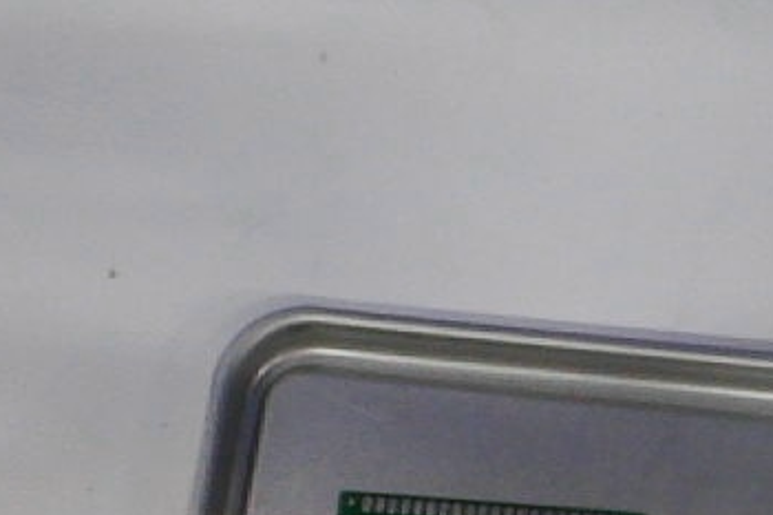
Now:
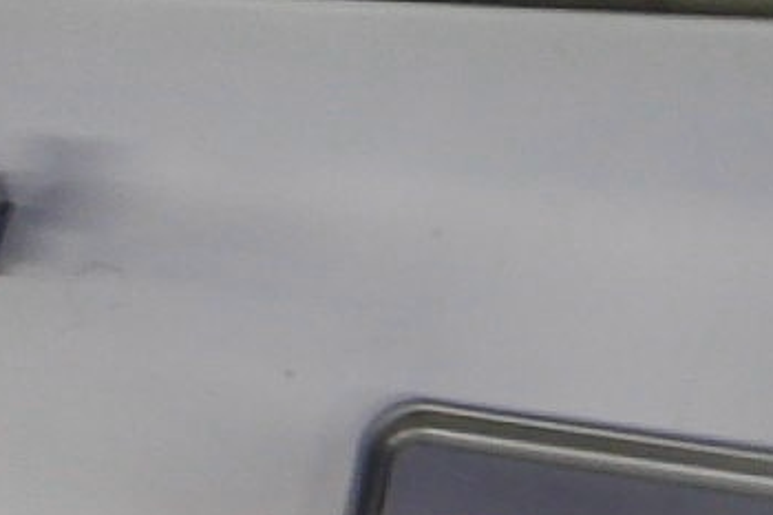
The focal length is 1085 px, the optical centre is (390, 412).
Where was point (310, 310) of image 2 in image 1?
[140, 179]
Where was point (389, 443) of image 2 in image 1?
[261, 372]
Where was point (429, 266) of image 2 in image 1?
[311, 107]
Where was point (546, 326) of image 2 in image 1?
[482, 188]
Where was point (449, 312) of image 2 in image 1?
[342, 174]
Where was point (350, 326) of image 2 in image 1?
[199, 200]
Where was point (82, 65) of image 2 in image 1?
out of view
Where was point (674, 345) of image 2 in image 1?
[666, 209]
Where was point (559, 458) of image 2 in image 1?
[509, 382]
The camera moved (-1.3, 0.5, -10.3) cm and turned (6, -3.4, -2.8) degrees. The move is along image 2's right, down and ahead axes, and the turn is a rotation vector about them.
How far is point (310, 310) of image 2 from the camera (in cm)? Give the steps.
Same point in image 1: (140, 179)
Lens distortion: small
Corrected for the turn = (140, 179) rotated by (-6, 3.4, 2.8) degrees = (219, 288)
Shift in x = 219 − 310 = -91 px
Pixels from centre = 219 − 390 = -171 px
Depth = (focal length × move right − pixels from centre × move ahead) ÷ shift = (1085 × (-1.3) − (-171) × (-10.3)) ÷ (-91) = (-1410.5 − 1761.3) ÷ (-91) = -3171.8 ÷ (-91) = 34.9 cm
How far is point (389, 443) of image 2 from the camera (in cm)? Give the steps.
Same point in image 1: (261, 372)
Lens distortion: small
Corrected for the turn = (261, 372) rotated by (-6, 3.4, 2.8) degrees = (325, 481)
Shift in x = 325 − 389 = -64 px
Pixels from centre = 325 − 390 = -65 px
Depth = (focal length × move right − pixels from centre × move ahead) ÷ shift = (1085 × (-1.3) − (-65) × (-10.3)) ÷ (-64) = (-1410.5 − 669.5) ÷ (-64) = -2080 ÷ (-64) = 32.5 cm
